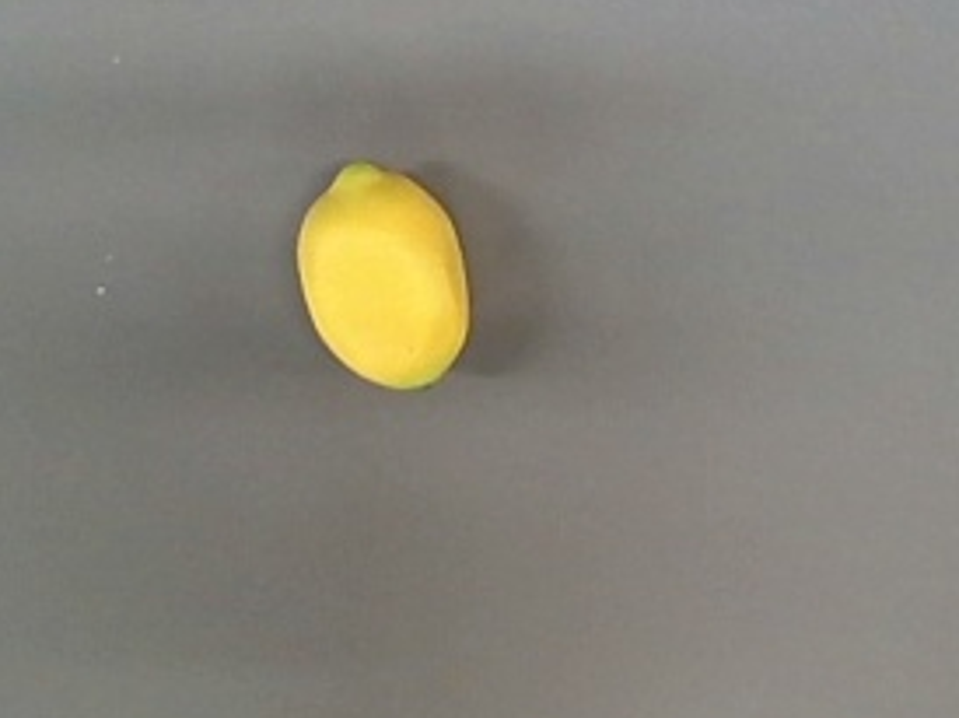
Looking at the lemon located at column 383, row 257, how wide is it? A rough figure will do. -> Around 6 cm across.
